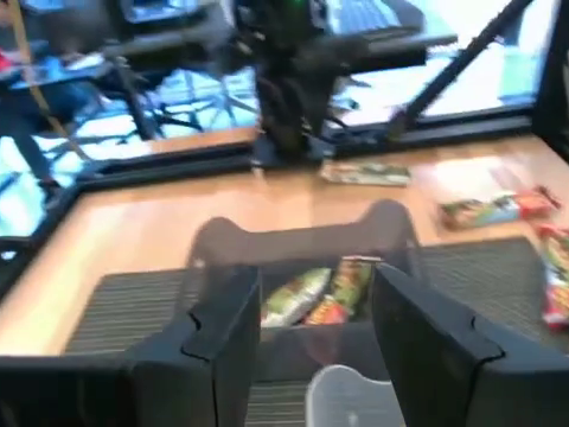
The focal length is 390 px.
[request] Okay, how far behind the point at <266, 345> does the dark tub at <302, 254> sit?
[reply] 5.0 inches
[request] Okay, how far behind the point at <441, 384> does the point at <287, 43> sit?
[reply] 12.1 inches
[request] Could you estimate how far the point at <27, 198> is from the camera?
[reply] 98.2 inches
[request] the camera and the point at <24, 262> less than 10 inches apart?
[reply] no
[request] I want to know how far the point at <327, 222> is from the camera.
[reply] 19.2 inches
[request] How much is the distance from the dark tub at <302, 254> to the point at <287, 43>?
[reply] 8.4 inches
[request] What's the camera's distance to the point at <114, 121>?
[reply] 116.2 inches
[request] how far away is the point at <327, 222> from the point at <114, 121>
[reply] 115.0 inches
